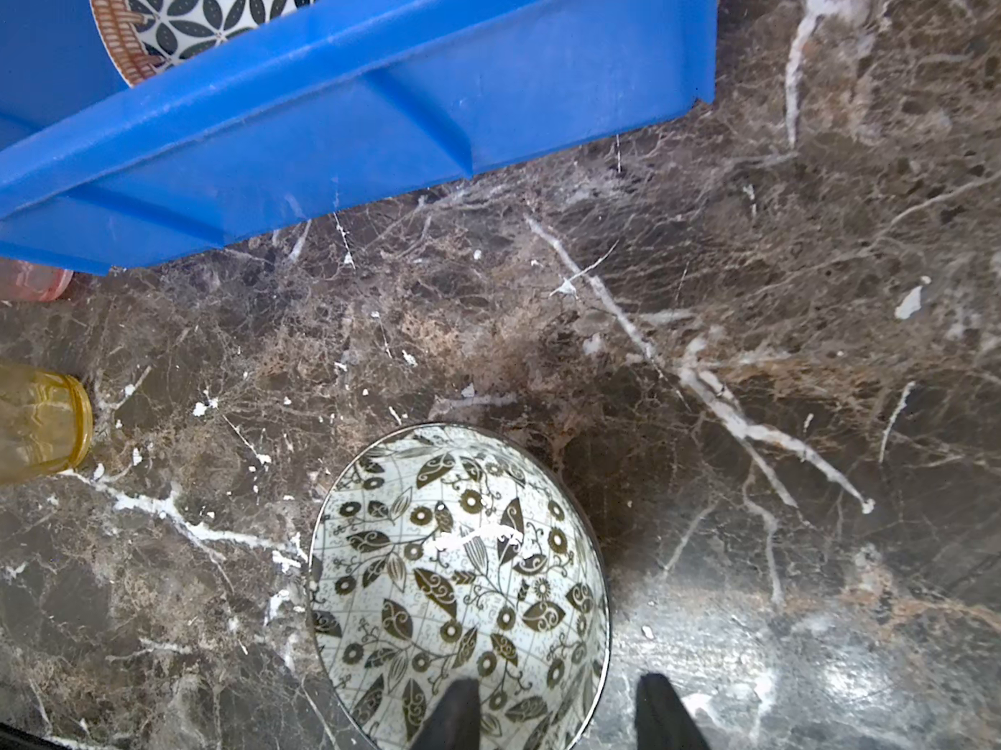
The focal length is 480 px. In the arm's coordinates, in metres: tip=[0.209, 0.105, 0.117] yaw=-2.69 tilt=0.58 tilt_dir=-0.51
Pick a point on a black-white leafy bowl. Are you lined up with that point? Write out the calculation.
Black-white leafy bowl: at (452, 582)
Where the gripper would land: (648, 559)
Offset right in the image ≈ -0.086 m
Offset up in the image ≈ -0.015 m
Image right, in the arm's axes = (cos(yaw), sin(yaw)) = (cos(-2.69), sin(-2.69)) = (-0.900, -0.436)
Image up, in the arm's axes = (-sin(yaw), cos(yaw)) = (0.436, -0.900)
Move = offset right × image right + offset up × image up = -0.086 × (-0.900, -0.436) + (-0.015) × (0.436, -0.900) = (0.071, 0.051) m
Target = tip + move = (0.209, 0.105) + (0.071, 0.051) = (0.280, 0.156) m
Distance to move = √(0.071² + 0.051²) = 0.087 m
Lined up (within 0.02 m)? 0.087 ≥ 0.02, so no
